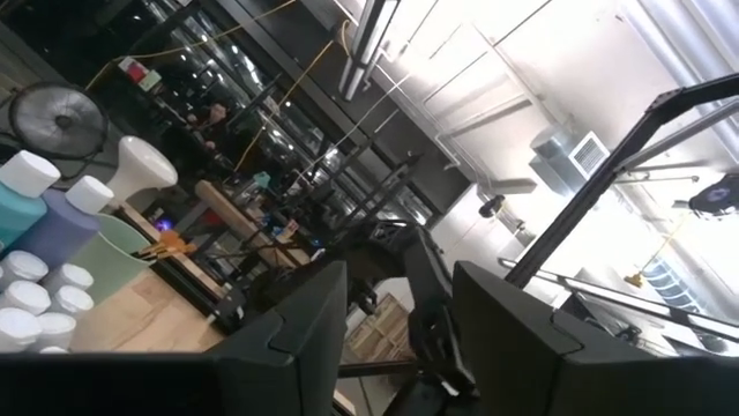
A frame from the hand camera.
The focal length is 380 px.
left or right the teal tall bottle near <29, 173>: Left
sideways move to the cap near <88, 194>: 24.8 centimeters to the left
end effector to the teal tall bottle near <29, 173> axial: 15.8 centimeters
